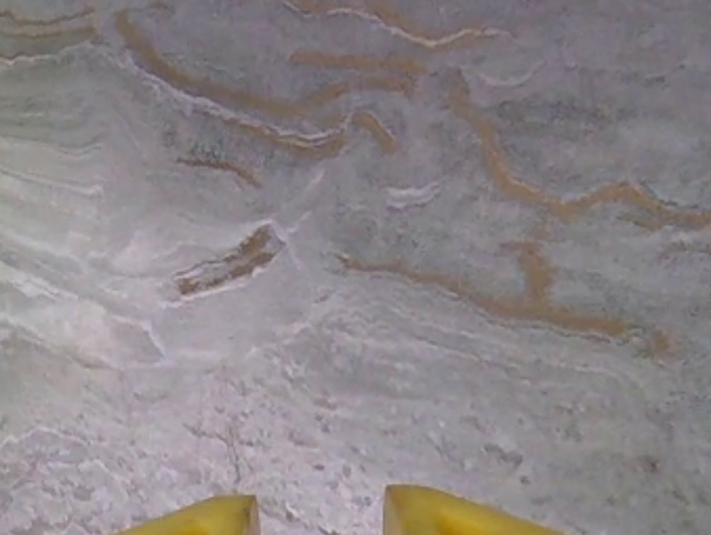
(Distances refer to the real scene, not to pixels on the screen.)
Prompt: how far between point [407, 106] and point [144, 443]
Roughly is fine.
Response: Approx. 8 centimeters

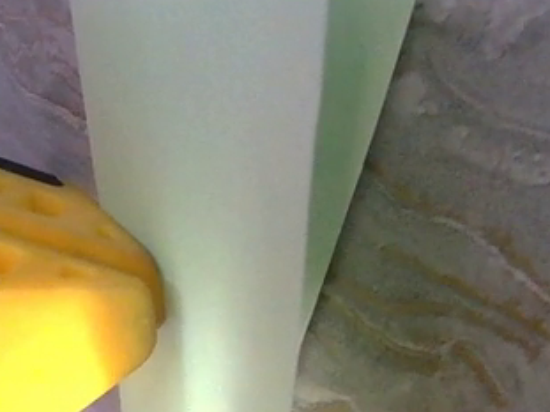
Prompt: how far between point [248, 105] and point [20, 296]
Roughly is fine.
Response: Approx. 5 centimeters

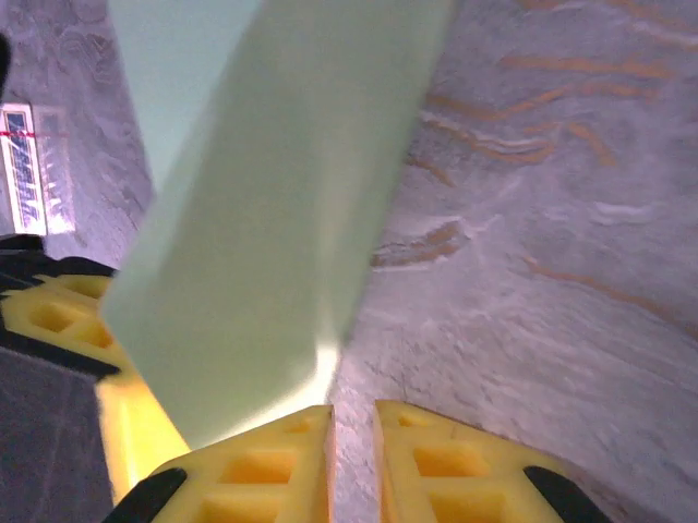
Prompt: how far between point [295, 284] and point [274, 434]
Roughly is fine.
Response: Approx. 4 centimeters

